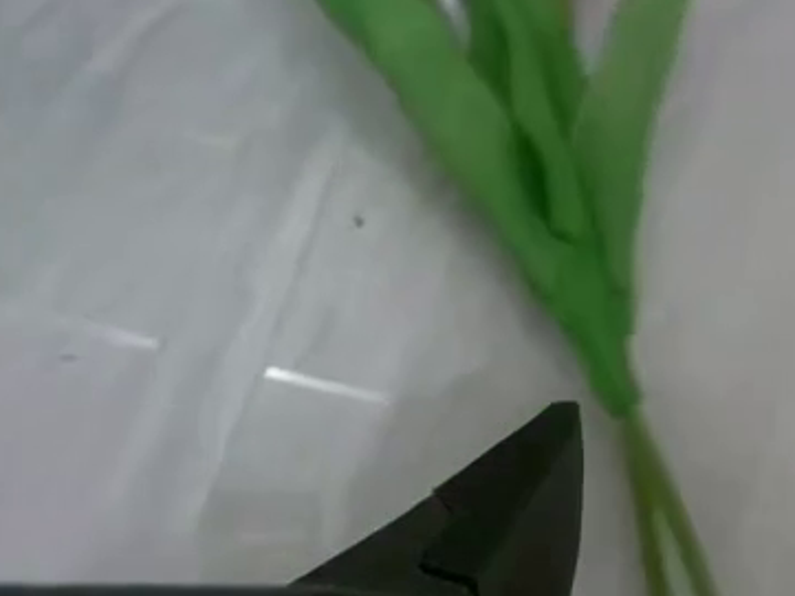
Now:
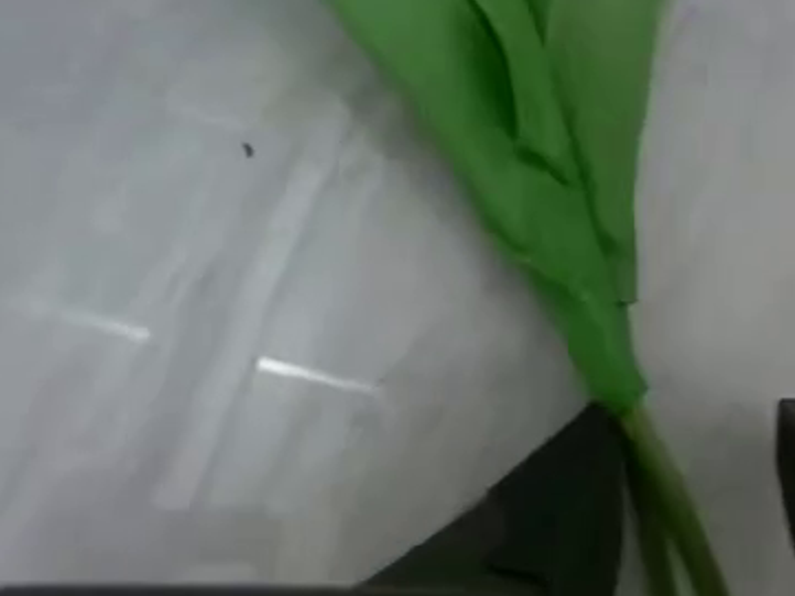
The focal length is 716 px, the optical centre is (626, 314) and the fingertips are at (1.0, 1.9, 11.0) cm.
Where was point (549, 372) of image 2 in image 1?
[557, 389]
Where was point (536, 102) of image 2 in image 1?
[565, 195]
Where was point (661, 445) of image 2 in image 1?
[657, 450]
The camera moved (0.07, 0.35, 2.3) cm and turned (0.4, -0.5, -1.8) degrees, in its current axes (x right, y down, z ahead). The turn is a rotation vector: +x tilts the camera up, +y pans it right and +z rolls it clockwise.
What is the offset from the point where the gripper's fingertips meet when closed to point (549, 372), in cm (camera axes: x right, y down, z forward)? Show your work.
In image 1: (557, 389)
Lens distortion: small, but there's too little parallax to triangulate reliably
Depth by eye ≈ 10.1 cm
Right of the camera = (x - centre x) * depth / focal length = (549 - 626) * 10.1 / 716 = -1.1 cm
Down from the camera = (y - centre y) * depth / focal length = (372 - 314) * 10.1 / 716 = 0.8 cm
Offset = (right, down, depth) - fingertips = (-1.1, 0.8, 10.1) - (1.0, 1.9, 11.0) = (-2.1, -1.1, -0.9) cm
Would the fingertips close on that exact spot? maybe
